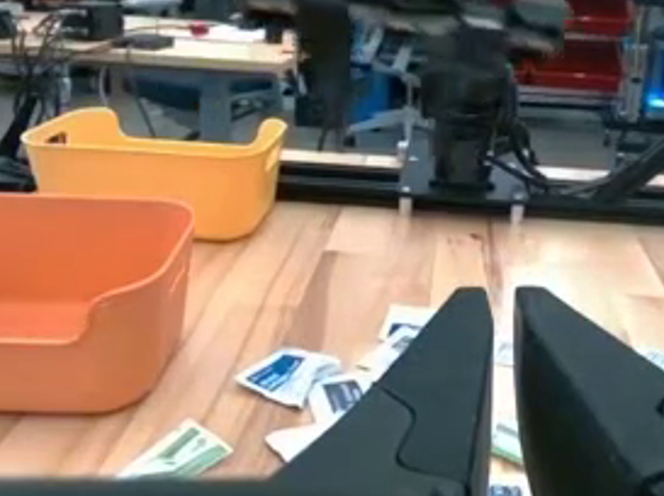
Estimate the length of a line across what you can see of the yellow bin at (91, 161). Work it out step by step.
Real size ≈ 19.2 cm
Opposite edges: (33, 165), (275, 182)
Apparent size = √((275 − 33)² + (182 − 165)²) = 243 px
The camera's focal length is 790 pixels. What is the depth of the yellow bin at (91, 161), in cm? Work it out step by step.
Depth = focal length × real size ÷ apparent size = 790 × 19.2 ÷ 243 = 62.4 cm
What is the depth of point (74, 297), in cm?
51.8
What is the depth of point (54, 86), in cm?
203.9
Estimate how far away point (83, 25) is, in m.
2.082
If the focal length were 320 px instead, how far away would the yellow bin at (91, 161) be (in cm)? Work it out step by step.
Depth = focal length × real size ÷ apparent size = 320 × 19.2 ÷ 243 = 25.3 cm
